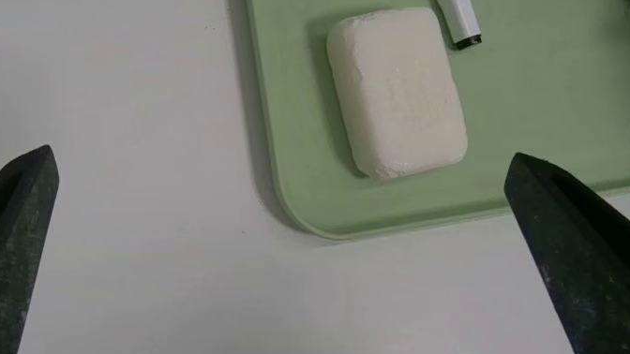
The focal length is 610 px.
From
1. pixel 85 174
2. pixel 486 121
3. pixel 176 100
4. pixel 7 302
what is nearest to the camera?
pixel 7 302

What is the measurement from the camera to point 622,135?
1.368ft

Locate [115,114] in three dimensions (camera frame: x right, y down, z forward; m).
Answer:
(-0.097, -0.030, 0.283)

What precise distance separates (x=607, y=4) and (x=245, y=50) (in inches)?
10.09

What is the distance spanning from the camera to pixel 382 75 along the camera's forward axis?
0.32 m

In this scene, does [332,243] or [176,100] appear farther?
[332,243]

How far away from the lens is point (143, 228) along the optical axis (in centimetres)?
28.3

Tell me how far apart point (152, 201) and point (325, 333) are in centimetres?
11.3

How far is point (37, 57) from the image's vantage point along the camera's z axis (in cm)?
27.1

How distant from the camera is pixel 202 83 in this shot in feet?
1.00

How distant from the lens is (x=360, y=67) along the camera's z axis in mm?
311

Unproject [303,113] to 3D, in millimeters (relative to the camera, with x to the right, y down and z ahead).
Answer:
(-7, -33, 323)

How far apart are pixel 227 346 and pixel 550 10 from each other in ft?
0.95

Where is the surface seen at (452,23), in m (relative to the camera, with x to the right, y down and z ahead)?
(0.077, -0.087, 0.360)

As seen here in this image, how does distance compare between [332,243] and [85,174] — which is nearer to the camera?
[85,174]

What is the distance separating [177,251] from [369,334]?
0.11 m

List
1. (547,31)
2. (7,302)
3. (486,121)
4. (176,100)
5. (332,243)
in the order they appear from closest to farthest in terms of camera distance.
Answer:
(7,302) < (176,100) < (332,243) < (486,121) < (547,31)

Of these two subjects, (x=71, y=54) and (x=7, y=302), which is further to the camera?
(x=71, y=54)

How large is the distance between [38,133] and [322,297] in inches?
6.45

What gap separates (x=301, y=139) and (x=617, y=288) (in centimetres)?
23.4

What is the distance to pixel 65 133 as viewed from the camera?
0.27 meters

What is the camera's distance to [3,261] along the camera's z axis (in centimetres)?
8.8

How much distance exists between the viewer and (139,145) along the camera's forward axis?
11.27 inches
